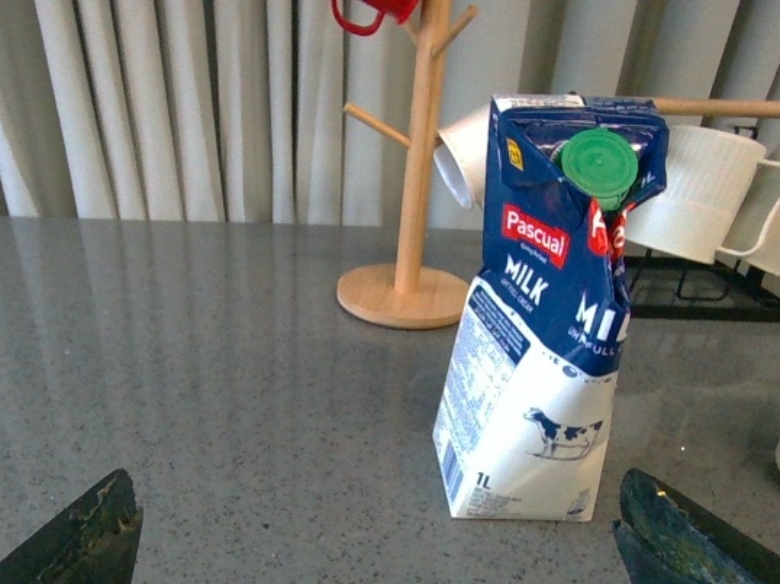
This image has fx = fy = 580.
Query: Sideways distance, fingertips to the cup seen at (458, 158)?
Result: right 10.2 centimetres
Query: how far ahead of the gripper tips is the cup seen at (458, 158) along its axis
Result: 38.9 centimetres
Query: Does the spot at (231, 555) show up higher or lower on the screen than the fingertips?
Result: lower
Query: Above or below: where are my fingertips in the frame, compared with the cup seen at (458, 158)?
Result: below
